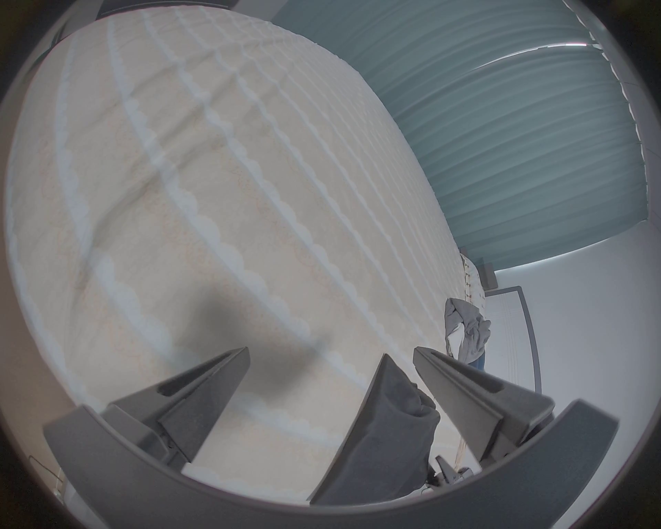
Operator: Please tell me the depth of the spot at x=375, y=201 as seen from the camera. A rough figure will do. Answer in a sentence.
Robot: The spot at x=375, y=201 lies at roughly 33cm from the camera.
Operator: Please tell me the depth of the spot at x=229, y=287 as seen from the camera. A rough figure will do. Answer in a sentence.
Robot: The spot at x=229, y=287 lies at roughly 12cm from the camera.
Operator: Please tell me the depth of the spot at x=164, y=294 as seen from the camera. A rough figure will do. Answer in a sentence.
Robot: The spot at x=164, y=294 lies at roughly 9cm from the camera.
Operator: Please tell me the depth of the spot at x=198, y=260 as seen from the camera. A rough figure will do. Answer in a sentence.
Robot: The spot at x=198, y=260 lies at roughly 11cm from the camera.
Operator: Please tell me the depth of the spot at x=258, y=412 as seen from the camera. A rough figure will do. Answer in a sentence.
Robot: The spot at x=258, y=412 lies at roughly 11cm from the camera.
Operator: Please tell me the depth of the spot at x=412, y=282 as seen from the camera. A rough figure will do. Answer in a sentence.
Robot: The spot at x=412, y=282 lies at roughly 37cm from the camera.
